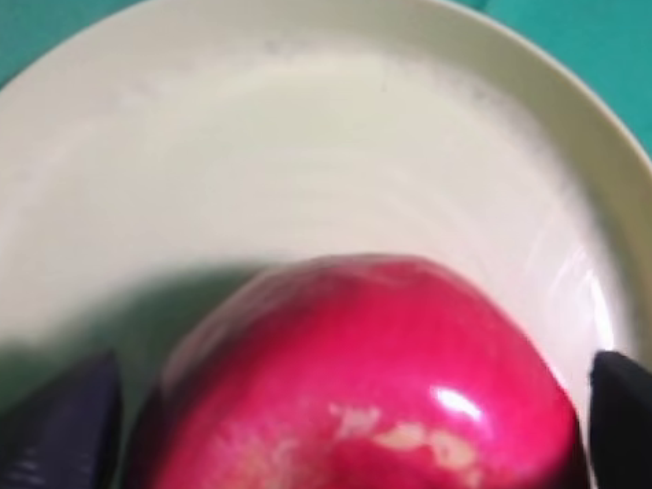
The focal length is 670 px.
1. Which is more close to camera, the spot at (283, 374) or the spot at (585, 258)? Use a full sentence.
Of the spot at (283, 374) and the spot at (585, 258), the shallower in depth is the spot at (283, 374).
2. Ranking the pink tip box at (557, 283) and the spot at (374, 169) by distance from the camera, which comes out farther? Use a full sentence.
I can't see the pink tip box here.
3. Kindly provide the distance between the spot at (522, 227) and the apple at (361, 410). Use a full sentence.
Between the spot at (522, 227) and the apple at (361, 410), the distance is 0.103 m.
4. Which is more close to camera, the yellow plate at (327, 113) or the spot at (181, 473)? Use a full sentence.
Comparing how far the yellow plate at (327, 113) and the spot at (181, 473) are from the camera, the nearer is the spot at (181, 473).
